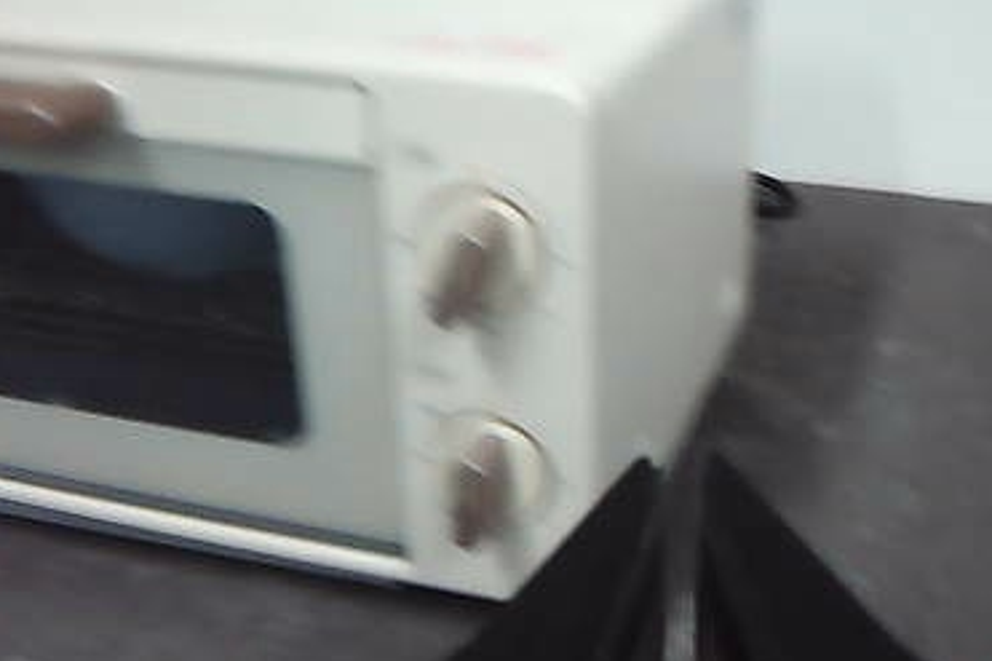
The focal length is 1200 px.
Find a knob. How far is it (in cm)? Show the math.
Pixel: (482, 247)
Edge pixels: (476, 322), (486, 194)
Size in pixels = √((486 - 476)² + (322 - 194)²) = 128 px
Physical size ≈ 3.7 cm
Depth = focal length · physical size / size in pixels = 1200 · 3.7 / 128 = 34.7 cm
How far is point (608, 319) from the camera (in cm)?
34.4
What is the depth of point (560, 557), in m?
0.10
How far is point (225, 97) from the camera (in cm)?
33.7
